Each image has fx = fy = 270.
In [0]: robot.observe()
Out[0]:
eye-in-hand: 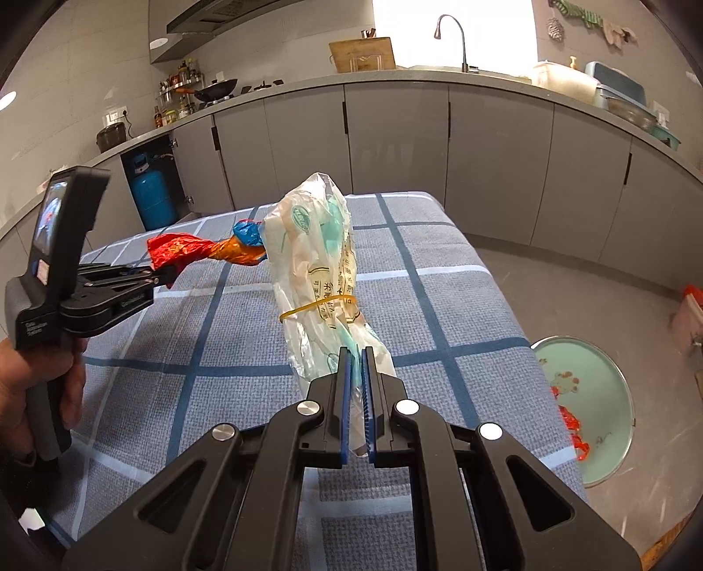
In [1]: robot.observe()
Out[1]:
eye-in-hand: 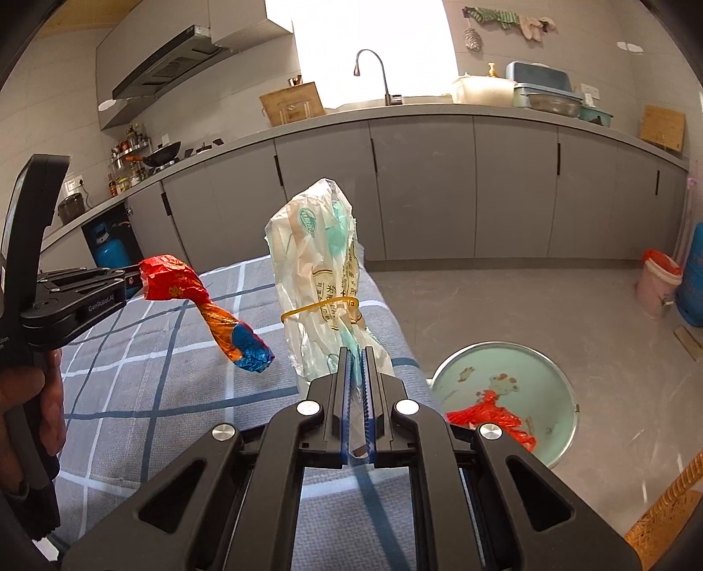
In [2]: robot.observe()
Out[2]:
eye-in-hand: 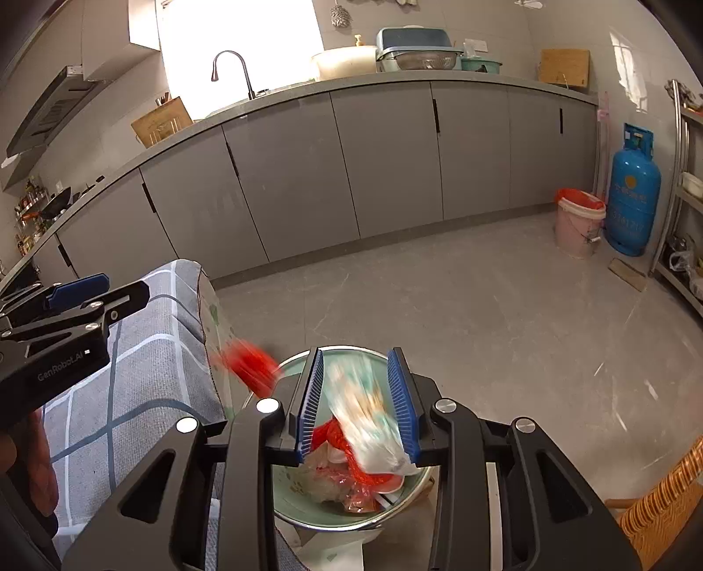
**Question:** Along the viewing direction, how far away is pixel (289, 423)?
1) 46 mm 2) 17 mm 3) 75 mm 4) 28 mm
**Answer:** 3

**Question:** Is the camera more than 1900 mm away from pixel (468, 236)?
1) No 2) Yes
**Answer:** 1

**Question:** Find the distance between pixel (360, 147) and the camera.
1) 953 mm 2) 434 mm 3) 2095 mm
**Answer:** 1

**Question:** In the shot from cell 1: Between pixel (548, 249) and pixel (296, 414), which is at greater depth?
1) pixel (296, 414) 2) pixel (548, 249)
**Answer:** 2

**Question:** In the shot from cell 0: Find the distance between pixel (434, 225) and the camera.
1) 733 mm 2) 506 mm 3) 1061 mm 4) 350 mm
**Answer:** 4

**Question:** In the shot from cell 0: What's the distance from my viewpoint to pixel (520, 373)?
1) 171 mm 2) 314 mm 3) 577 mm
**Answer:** 1

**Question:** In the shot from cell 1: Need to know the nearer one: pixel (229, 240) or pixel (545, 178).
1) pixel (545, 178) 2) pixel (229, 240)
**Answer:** 1

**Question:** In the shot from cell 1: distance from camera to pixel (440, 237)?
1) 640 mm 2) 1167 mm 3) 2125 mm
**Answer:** 2

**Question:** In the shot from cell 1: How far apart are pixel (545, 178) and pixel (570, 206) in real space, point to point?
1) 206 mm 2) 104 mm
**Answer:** 1

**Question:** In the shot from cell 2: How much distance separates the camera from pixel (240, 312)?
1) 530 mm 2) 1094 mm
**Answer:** 2

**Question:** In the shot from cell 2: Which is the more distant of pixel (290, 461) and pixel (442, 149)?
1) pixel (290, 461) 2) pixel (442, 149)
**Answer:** 2

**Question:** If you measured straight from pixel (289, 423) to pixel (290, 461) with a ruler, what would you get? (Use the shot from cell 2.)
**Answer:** 13 mm.

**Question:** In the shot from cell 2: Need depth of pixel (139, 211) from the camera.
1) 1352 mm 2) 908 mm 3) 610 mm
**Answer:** 2

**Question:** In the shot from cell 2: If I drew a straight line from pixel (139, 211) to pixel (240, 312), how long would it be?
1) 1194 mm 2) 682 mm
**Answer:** 2

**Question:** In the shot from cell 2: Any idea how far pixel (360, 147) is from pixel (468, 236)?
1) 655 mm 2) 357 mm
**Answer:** 1

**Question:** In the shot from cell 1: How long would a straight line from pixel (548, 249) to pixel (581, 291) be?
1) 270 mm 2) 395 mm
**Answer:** 1

